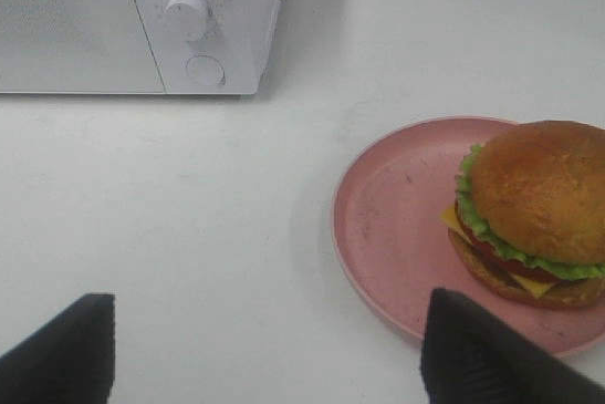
Moving the burger at (541, 216) which way, right or left, would make it more off-centre in the picture? -> right
When listing objects in order starting from the image's left edge, does the burger at (541, 216) come before or after the gripper? -> after
